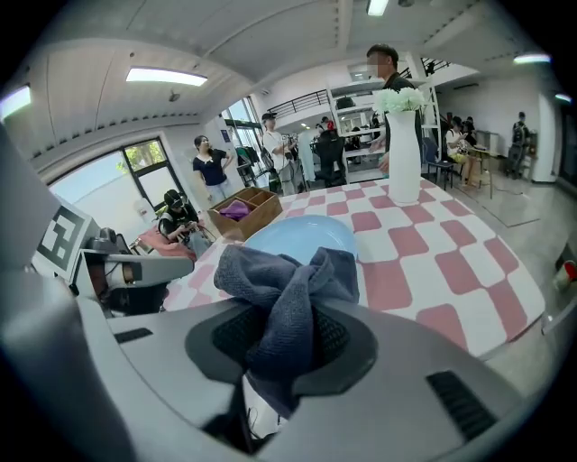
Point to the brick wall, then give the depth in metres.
Brick wall not found.
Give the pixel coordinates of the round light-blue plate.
301,238
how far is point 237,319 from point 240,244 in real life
0.37 m.
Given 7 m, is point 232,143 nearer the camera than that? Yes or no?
Yes.
